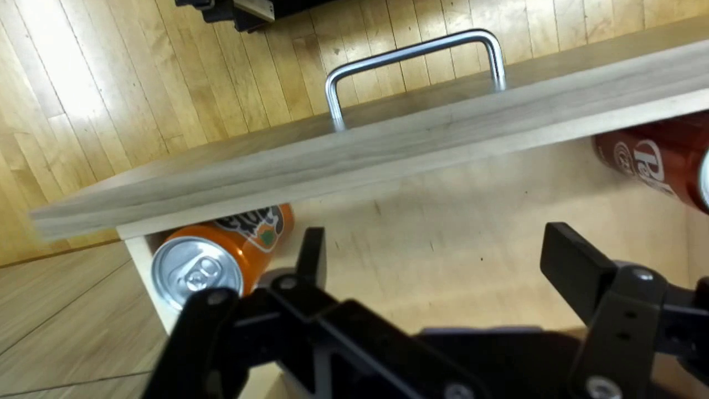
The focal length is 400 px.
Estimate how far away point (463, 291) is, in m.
0.328
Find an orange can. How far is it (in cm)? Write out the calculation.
Position in the image: (230, 250)
Endpoints: (153, 275), (276, 246)
Size in the image = √((276 - 153)² + (275 - 246)²) = 126 px
Real size ≈ 7.4 cm
Distance from the camera = focal length · real size / size in the image = 400 · 7.4 / 126 = 23.5 cm
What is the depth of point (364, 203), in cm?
31.3
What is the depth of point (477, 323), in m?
0.336
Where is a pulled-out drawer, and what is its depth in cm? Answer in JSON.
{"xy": [443, 216], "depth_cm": 31.0}
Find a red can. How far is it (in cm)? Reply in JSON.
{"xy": [659, 157], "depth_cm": 20.7}
